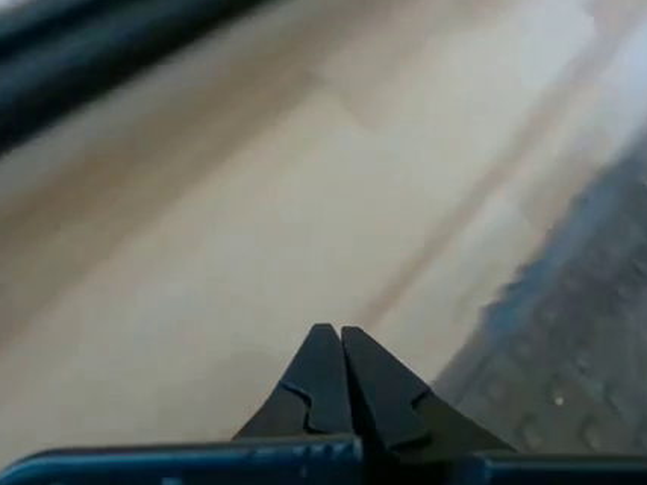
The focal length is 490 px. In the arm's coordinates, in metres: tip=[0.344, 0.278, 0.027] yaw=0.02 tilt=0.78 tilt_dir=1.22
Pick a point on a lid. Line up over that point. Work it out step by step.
Lid: pixel (637, 326)
Spot straight below the gripper: (315, 370)
Offset right in the image ≈ 0.124 m
Offset up in the image ≈ 0.022 m
Image right, in the arm's axes = (cos(yaw), sin(yaw)) = (cos(0.02), sin(0.02)) = (1.000, 0.020)
Image up, in the arm's axes = (-sin(yaw), cos(yaw)) = (-0.020, 1.000)
Move = offset right × image right + offset up × image up = 0.124 × (1.000, 0.020) + 0.022 × (-0.020, 1.000) = (0.124, 0.024) m
Goal = tip + move = (0.344, 0.278) + (0.124, 0.024) = (0.468, 0.302) m
Length of the move = √(0.124² + 0.024²) = 0.126 m
Lined up to begin with (within 0.02 m)? 0.126 ≥ 0.02, so no
